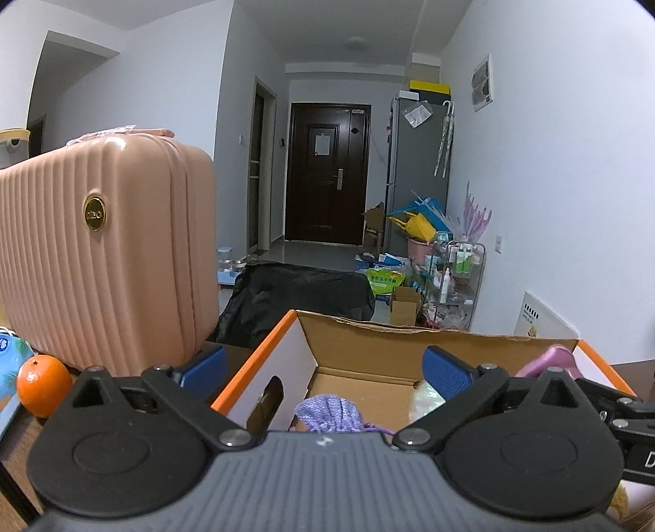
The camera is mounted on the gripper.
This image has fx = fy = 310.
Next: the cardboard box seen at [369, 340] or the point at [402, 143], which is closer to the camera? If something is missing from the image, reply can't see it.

the cardboard box seen at [369, 340]

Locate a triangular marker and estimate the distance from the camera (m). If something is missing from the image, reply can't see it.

can't see it

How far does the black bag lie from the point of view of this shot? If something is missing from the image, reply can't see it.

around 1.03 m

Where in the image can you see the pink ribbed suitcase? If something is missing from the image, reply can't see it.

[107, 254]

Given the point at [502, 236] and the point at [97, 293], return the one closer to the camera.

the point at [97, 293]

